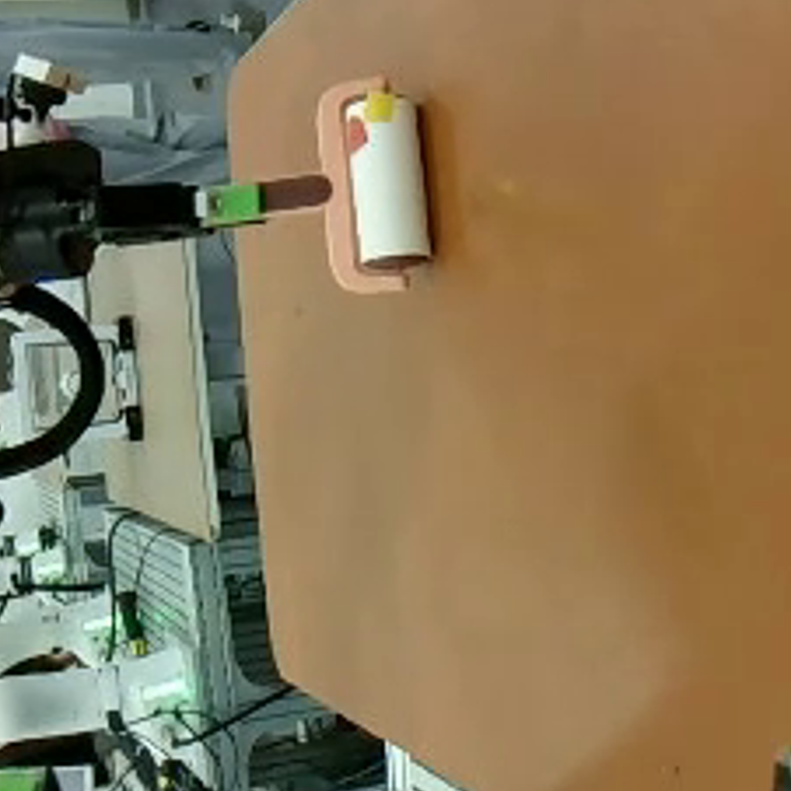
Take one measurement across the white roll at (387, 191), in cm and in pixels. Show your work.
True size ≈ 11.1 cm
Edges: (377, 92), (396, 266)
Size in the image = √((396 - 377)² + (266 - 92)²) = 175 px
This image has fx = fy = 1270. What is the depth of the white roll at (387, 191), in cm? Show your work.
Distance from the camera = focal length · true size / size in the image = 1270 · 11.1 / 175 = 80.6 cm
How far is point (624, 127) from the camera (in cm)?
57.9
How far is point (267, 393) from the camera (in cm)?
117.1
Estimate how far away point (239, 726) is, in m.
2.287
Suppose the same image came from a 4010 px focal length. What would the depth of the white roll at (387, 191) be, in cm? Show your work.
Distance from the camera = focal length · true size / size in the image = 4010 · 11.1 / 175 = 254.3 cm
